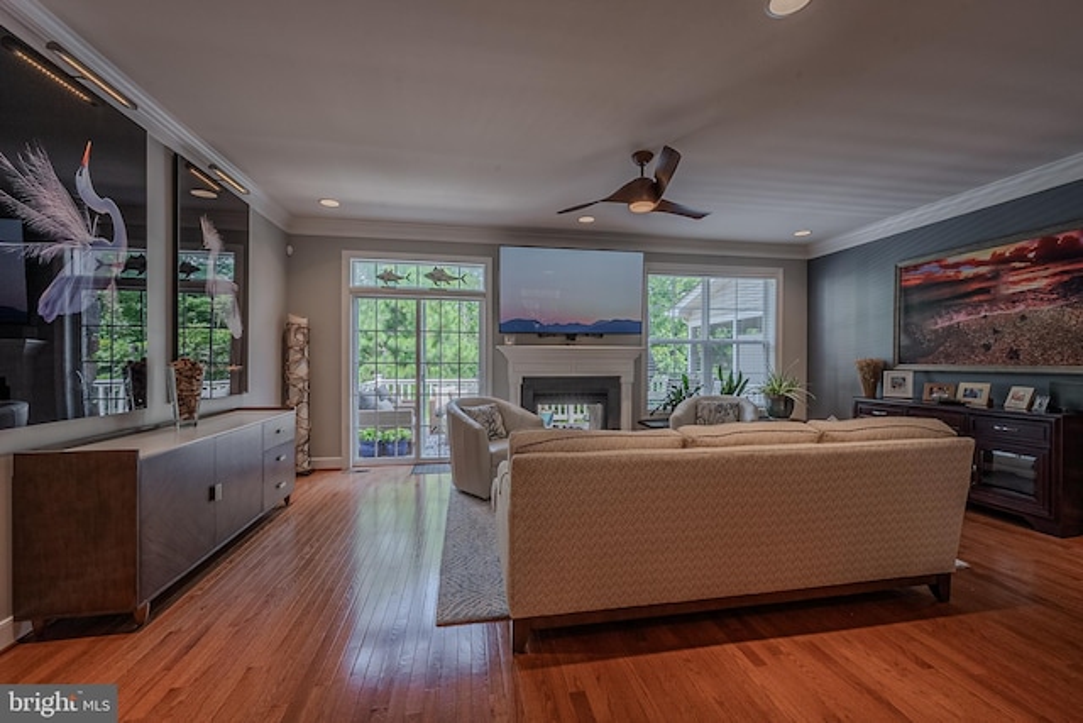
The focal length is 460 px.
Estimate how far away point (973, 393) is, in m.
3.82
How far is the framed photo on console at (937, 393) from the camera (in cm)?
409.0
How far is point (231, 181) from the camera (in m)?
3.37
